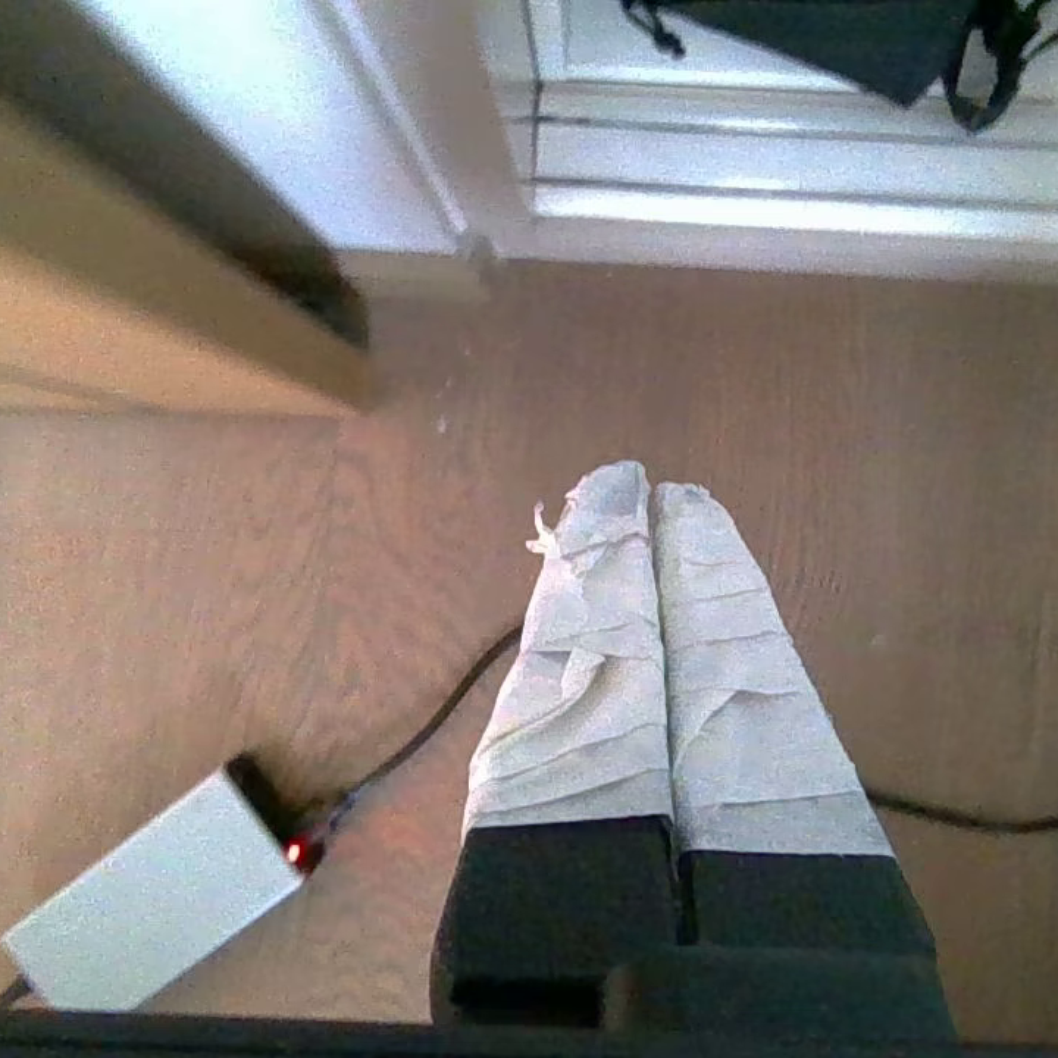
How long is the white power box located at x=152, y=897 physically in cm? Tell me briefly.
About 22.0 cm.
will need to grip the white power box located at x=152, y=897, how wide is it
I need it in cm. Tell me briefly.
Best guess: 10.2 cm.
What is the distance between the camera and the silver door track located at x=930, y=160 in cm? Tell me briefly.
It's roughly 62.8 cm from the lens.
